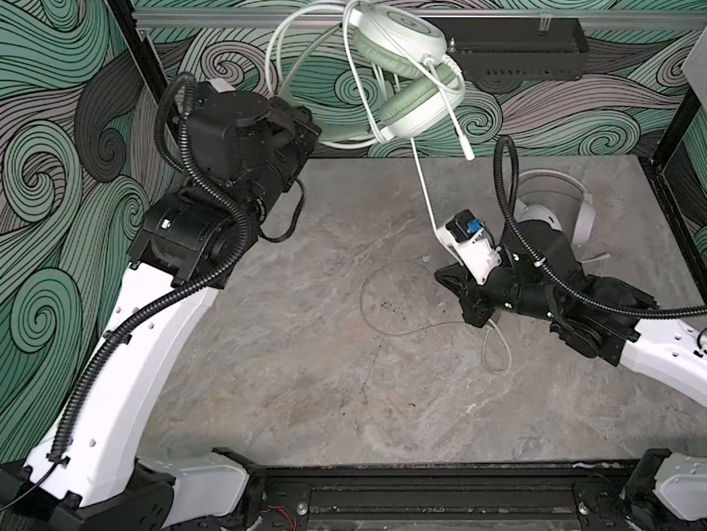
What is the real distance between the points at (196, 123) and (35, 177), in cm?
52.5
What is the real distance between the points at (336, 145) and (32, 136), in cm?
49.8
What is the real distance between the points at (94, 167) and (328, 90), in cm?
50.1
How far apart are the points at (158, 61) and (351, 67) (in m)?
0.737
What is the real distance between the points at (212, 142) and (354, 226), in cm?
72.1
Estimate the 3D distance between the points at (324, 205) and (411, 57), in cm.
73.4
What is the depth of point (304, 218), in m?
1.133
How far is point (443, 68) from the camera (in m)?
0.535
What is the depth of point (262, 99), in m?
0.444
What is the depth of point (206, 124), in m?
0.405
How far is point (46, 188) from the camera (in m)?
0.779
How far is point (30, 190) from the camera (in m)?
0.744
